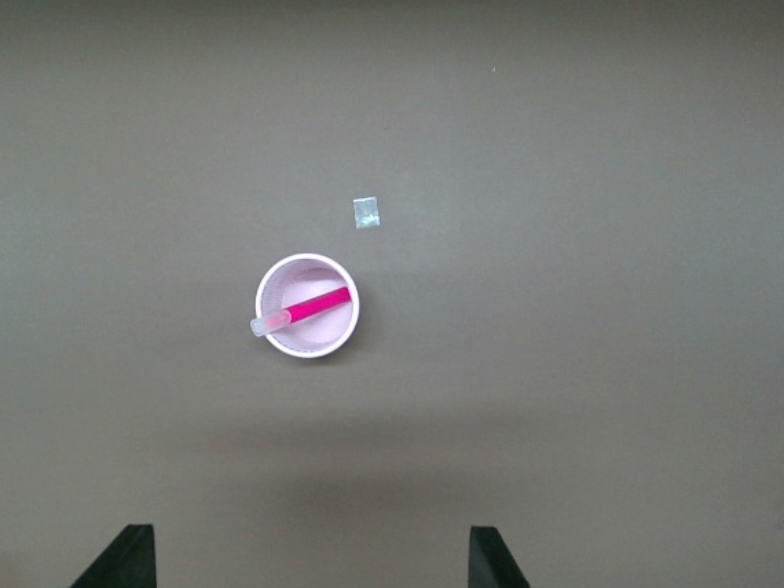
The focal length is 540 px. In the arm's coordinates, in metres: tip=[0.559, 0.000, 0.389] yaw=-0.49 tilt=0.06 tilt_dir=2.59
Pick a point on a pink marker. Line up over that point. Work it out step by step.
Pink marker: pixel (284, 317)
Where the gripper would land: (362, 364)
Offset right in the picture ≈ -0.064 m
Offset up in the picture ≈ 0.054 m
Picture right, in the arm's axes = (cos(yaw), sin(yaw)) = (cos(-0.49), sin(-0.49)) = (0.882, -0.471)
Picture up, in the arm's axes = (-sin(yaw), cos(yaw)) = (0.471, 0.882)
Move = offset right · picture right + offset up · picture up = -0.064 · (0.882, -0.471) + 0.054 · (0.471, 0.882) = (-0.031, 0.078) m
Target = tip + move = (0.559, 0.000) + (-0.031, 0.078) = (0.528, 0.078) m
Length of the move = √((-0.031)² + 0.078²) = 0.084 m
Lined up to begin with (within 0.02 m)? 0.084 ≥ 0.02, so no
